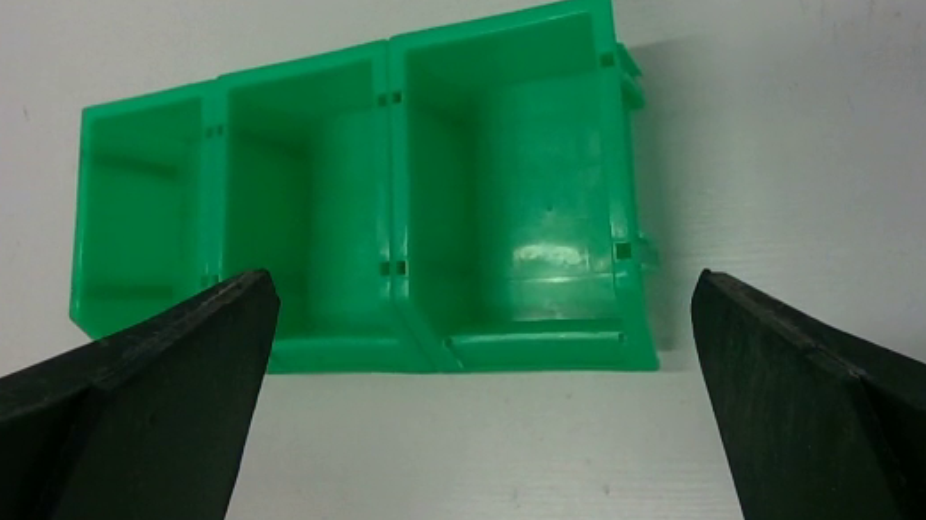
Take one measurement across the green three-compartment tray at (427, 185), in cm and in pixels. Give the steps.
Actual size ≈ 18.1 cm
Opposite edges: (350, 48), (365, 369)
Size in the image = sqrt((365 - 350)^2 + (369 - 48)^2) = 321 px
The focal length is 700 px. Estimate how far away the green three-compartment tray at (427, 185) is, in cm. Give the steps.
Distance from the camera = focal length * actual size / size in the image = 700 * 18.1 / 321 = 39.5 cm
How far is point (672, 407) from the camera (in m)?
0.36
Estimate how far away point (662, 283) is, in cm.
37.3
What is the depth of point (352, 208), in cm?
45.6
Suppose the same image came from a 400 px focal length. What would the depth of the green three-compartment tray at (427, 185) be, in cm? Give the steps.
Distance from the camera = focal length * actual size / size in the image = 400 * 18.1 / 321 = 22.6 cm
